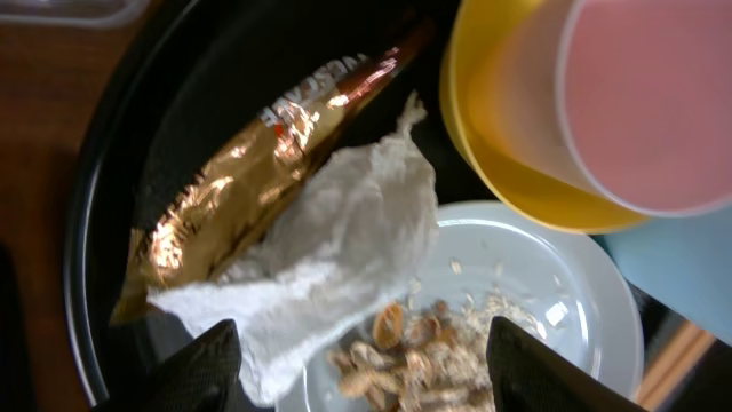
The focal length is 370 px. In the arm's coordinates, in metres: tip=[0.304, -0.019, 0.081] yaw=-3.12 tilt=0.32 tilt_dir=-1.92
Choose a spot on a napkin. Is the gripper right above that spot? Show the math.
Napkin: pixel (332, 264)
Spot straight below the gripper: (350, 283)
Offset right in the image: about -0.007 m
Offset up in the image: about 0.006 m
Image right, in the arm's axes = (cos(yaw), sin(yaw)) = (cos(-3.12), sin(-3.12)) = (-1.000, -0.022)
Image up, in the arm's axes = (-sin(yaw), cos(yaw)) = (0.022, -1.000)
Move = offset right * image right + offset up * image up = -0.007 * (-1.000, -0.022) + 0.006 * (0.022, -1.000) = (0.007, -0.006) m
New position = tip + move = (0.304, -0.019) + (0.007, -0.006) = (0.311, -0.025) m
Distance to move = sqrt(0.007^2 + (-0.006)^2) = 0.009 m
Lined up (within 0.02 m)? 0.009 < 0.02, so yes
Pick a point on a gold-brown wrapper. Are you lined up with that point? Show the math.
Gold-brown wrapper: pixel (220, 216)
Spot straight below the gripper: (350, 283)
Offset right in the image: about -0.052 m
Offset up in the image: about 0.020 m
Image right, in the arm's axes = (cos(yaw), sin(yaw)) = (cos(-3.12), sin(-3.12)) = (-1.000, -0.022)
Image up, in the arm's axes = (-sin(yaw), cos(yaw)) = (0.022, -1.000)
Move = offset right * image right + offset up * image up = -0.052 * (-1.000, -0.022) + 0.020 * (0.022, -1.000) = (0.052, -0.019) m
New position = tip + move = (0.304, -0.019) + (0.052, -0.019) = (0.356, -0.038) m
Distance to move = sqrt(0.052^2 + (-0.019)^2) = 0.055 m
Lined up (within 0.02 m)? 0.055 >= 0.02, so no
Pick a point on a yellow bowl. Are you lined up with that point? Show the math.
Yellow bowl: pixel (561, 206)
Spot straight below the gripper: (350, 283)
Offset right in the image: about 0.082 m
Offset up in the image: about 0.027 m
Image right, in the arm's axes = (cos(yaw), sin(yaw)) = (cos(-3.12), sin(-3.12)) = (-1.000, -0.022)
Image up, in the arm's axes = (-sin(yaw), cos(yaw)) = (0.022, -1.000)
Move = offset right * image right + offset up * image up = 0.082 * (-1.000, -0.022) + 0.027 * (0.022, -1.000) = (-0.081, -0.029) m
New position = tip + move = (0.304, -0.019) + (-0.081, -0.029) = (0.223, -0.048) m
Distance to move = sqrt((-0.081)^2 + (-0.029)^2) = 0.086 m
Lined up (within 0.02 m)? 0.086 >= 0.02, so no
